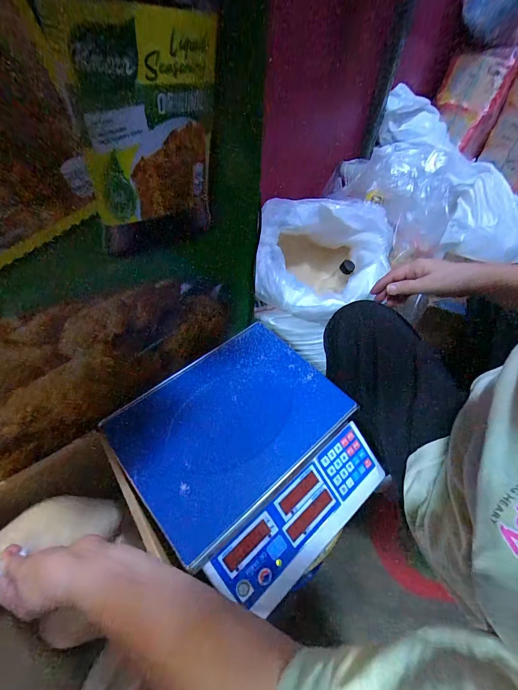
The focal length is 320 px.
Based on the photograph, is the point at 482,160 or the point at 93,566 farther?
the point at 482,160

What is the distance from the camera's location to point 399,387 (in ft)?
1.754

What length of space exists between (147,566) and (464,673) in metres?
0.257

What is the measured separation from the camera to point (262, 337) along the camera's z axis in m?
0.555

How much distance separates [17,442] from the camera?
40.7cm

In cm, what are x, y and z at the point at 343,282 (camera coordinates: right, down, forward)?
(20.6, -15.3, 78.8)

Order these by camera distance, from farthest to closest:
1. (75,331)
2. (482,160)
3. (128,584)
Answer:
(482,160) > (75,331) > (128,584)

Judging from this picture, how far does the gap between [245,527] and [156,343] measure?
284 mm

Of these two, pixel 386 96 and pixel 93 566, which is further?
pixel 386 96

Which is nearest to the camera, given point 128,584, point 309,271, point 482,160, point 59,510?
point 128,584

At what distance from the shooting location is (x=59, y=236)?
0.295m

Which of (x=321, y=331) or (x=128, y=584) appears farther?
(x=321, y=331)

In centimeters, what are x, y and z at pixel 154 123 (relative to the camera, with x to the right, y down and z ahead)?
(-9.4, -20.0, 29.1)

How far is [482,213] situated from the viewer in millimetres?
1045

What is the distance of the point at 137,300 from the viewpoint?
0.416 m

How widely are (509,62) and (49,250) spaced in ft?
4.196

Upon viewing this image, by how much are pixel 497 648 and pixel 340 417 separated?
31.8 centimetres

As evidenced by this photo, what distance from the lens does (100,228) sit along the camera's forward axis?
315mm

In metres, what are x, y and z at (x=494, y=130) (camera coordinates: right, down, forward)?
(0.737, -0.672, 1.011)

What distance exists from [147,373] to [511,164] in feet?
4.301

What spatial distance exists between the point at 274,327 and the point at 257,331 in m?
0.119

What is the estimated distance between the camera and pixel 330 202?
2.397ft

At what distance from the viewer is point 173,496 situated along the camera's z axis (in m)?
0.398
